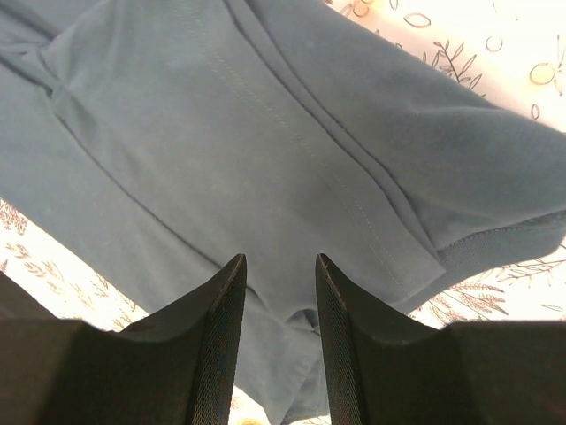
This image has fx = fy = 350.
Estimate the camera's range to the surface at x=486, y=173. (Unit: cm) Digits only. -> 12.5
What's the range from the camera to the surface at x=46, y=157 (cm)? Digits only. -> 24.7
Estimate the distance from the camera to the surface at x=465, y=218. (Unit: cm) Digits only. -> 14.9
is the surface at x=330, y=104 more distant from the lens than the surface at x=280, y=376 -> no
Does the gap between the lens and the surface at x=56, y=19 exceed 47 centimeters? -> no
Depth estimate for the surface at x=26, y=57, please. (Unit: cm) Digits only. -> 19.0
